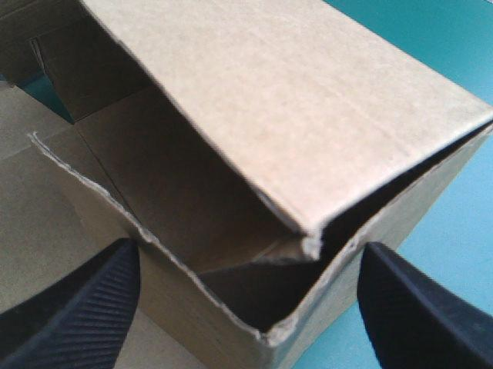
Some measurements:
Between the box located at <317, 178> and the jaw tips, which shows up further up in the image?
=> the box located at <317, 178>
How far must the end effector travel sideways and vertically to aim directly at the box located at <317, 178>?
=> right 1.9 centimetres, up 3.3 centimetres
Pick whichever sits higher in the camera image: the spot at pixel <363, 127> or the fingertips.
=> the spot at pixel <363, 127>
